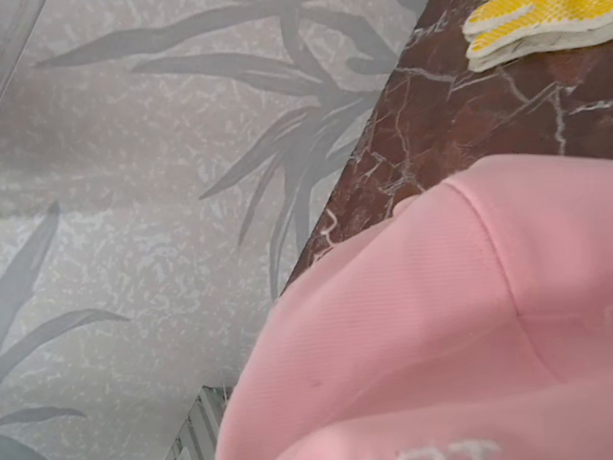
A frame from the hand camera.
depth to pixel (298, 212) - 65.2 centimetres
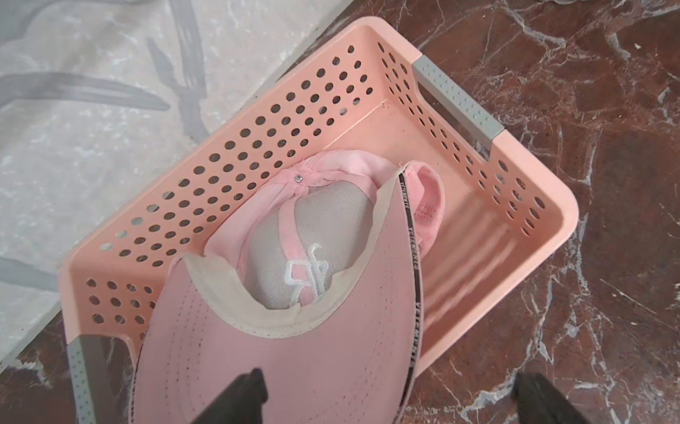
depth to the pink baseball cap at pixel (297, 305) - 24.1 centimetres
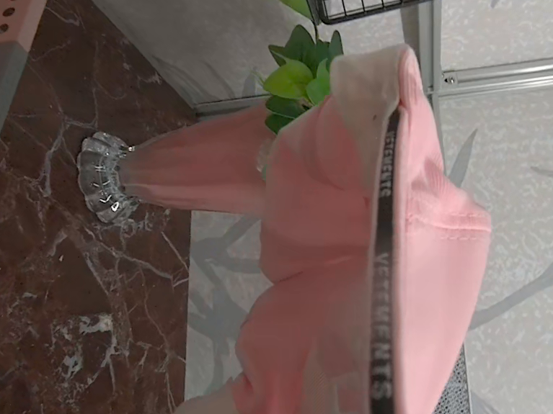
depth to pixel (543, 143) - 71.6 centimetres
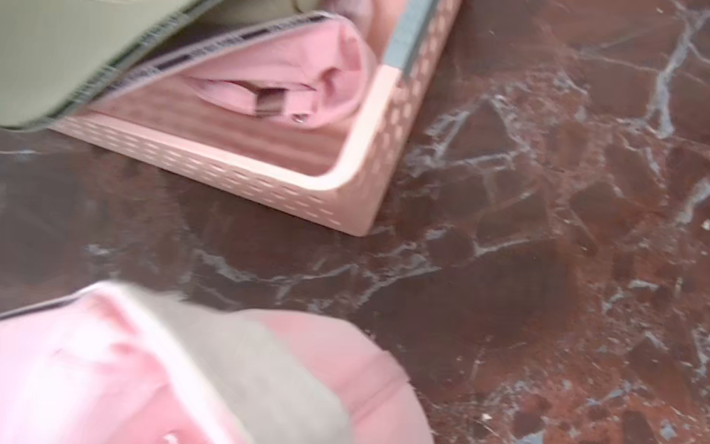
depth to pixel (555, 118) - 29.8 centimetres
